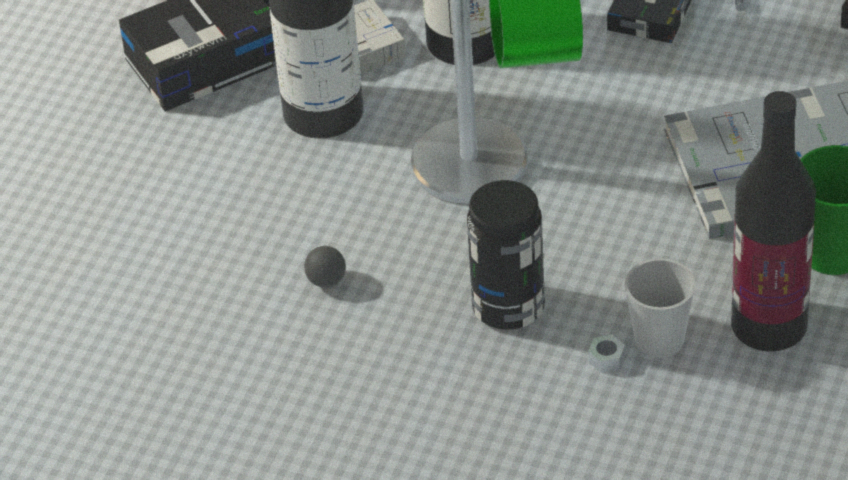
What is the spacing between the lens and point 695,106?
121.27 inches

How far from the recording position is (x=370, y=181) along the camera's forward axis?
302.6cm

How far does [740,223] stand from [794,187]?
0.234 feet

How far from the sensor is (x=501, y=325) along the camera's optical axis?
285.6 cm

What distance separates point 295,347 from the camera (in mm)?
2866

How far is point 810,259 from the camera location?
276.8cm

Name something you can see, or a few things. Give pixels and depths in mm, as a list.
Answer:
- jar (506, 254): 2782 mm
- cup (659, 305): 2846 mm

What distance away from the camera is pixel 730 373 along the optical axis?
2811mm

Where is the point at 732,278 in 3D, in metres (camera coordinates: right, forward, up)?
(0.303, 2.816, -0.038)

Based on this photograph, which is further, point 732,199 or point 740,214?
point 732,199

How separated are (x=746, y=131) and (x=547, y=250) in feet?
0.85

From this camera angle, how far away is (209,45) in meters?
3.10

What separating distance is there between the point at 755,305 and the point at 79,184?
74.7 cm

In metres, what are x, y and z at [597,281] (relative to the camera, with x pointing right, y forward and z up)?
(0.176, 2.907, -0.042)

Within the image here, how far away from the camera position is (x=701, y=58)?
3.13 metres

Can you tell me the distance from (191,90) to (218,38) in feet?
0.21

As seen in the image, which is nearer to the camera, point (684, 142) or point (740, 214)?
point (740, 214)
